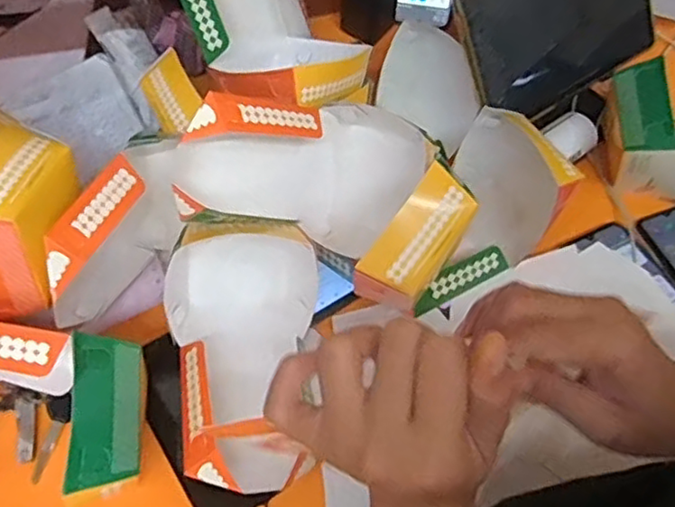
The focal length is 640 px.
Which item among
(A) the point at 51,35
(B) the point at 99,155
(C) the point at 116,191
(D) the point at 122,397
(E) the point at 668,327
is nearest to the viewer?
(D) the point at 122,397

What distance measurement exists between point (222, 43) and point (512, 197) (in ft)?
1.072

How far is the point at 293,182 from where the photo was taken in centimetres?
60.2

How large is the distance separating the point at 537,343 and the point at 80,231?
351mm

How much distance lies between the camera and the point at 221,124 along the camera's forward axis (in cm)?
48.5

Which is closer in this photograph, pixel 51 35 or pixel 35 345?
pixel 35 345

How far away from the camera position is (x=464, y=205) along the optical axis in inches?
19.55

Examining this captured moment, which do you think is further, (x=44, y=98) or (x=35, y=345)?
(x=44, y=98)

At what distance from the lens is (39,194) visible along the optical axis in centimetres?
46.0

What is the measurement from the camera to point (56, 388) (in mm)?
532

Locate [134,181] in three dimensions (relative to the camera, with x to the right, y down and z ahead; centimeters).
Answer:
(-16.8, -6.0, 52.7)

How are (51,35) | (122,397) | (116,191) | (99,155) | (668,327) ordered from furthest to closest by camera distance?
1. (51,35)
2. (99,155)
3. (668,327)
4. (116,191)
5. (122,397)

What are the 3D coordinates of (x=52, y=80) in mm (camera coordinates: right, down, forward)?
(-318, -193, 709)

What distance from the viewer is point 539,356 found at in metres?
0.269

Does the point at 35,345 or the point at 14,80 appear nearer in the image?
the point at 35,345

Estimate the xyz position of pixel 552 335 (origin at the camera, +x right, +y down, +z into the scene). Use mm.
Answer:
(90, 34, 270)

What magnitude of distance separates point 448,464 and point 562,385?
0.086 m

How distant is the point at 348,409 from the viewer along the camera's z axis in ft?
0.762

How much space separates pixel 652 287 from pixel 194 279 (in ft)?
1.404

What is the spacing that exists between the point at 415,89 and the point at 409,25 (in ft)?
0.223

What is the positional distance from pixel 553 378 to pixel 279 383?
0.406ft

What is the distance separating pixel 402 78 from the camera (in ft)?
2.284

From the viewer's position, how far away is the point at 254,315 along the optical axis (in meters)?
0.608
